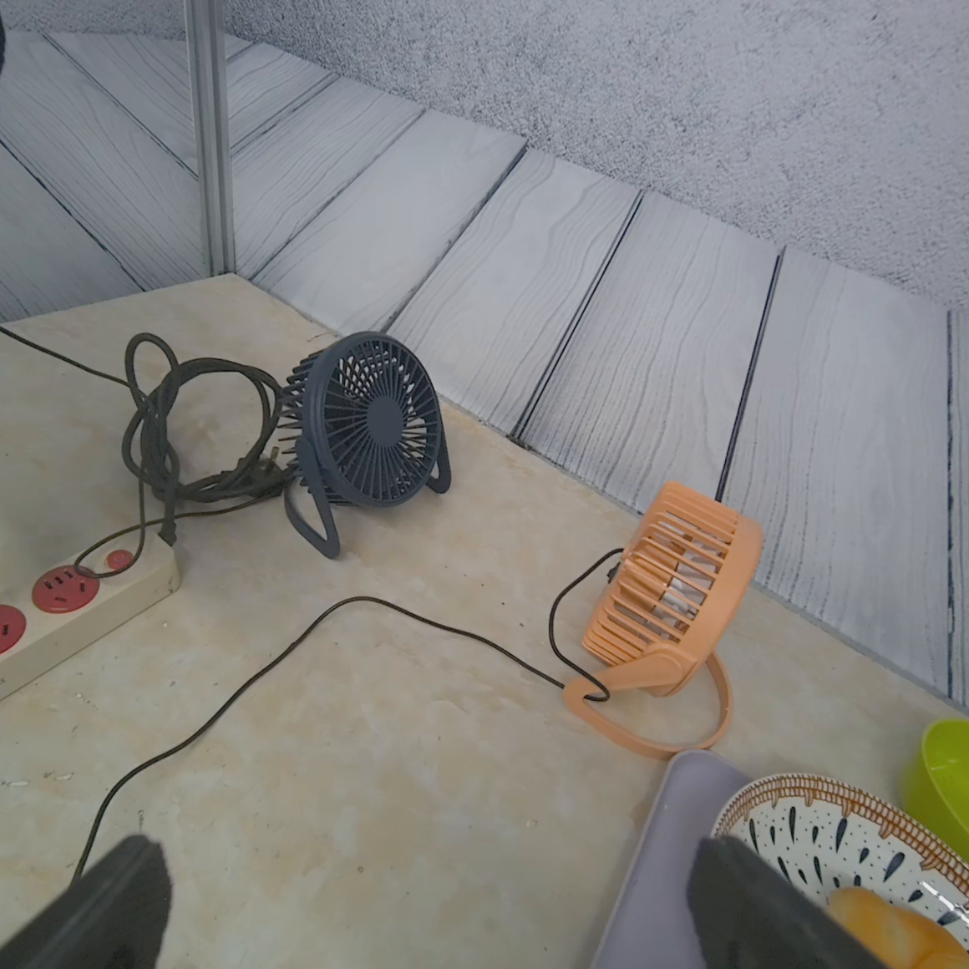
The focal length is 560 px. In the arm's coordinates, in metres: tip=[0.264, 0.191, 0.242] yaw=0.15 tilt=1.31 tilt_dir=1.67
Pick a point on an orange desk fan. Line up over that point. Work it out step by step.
Orange desk fan: pixel (670, 578)
Where the gripper would land: below the image
Offset right in the image ≈ 0.164 m
Offset up in the image ≈ 0.197 m
Image right, in the arm's axes = (cos(yaw), sin(yaw)) = (cos(0.15), sin(0.15)) = (0.989, 0.149)
Image up, in the arm's axes = (-sin(yaw), cos(yaw)) = (-0.149, 0.989)
Move = offset right × image right + offset up × image up = 0.164 × (0.989, 0.149) + 0.197 × (-0.149, 0.989) = (0.133, 0.219) m
New position = tip + move = (0.264, 0.191) + (0.133, 0.219) = (0.397, 0.410) m
Distance to move = √(0.133² + 0.219²) = 0.256 m
Lined up to begin with (within 0.02 m)? 0.256 ≥ 0.02, so no
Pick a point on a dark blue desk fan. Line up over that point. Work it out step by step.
Dark blue desk fan: pixel (368, 422)
Where the gripper would land: below the image
Offset right in the image ≈ -0.028 m
Offset up in the image ≈ 0.327 m
Image right, in the arm's axes = (cos(yaw), sin(yaw)) = (cos(0.15), sin(0.15)) = (0.989, 0.149)
Image up, in the arm's axes = (-sin(yaw), cos(yaw)) = (-0.149, 0.989)
Move = offset right × image right + offset up × image up = -0.028 × (0.989, 0.149) + 0.327 × (-0.149, 0.989) = (-0.076, 0.319) m
New position = tip + move = (0.264, 0.191) + (-0.076, 0.319) = (0.188, 0.510) m
Distance to move = √((-0.076)² + 0.319²) = 0.328 m
Lined up to begin with (within 0.02 m)? 0.328 ≥ 0.02, so no
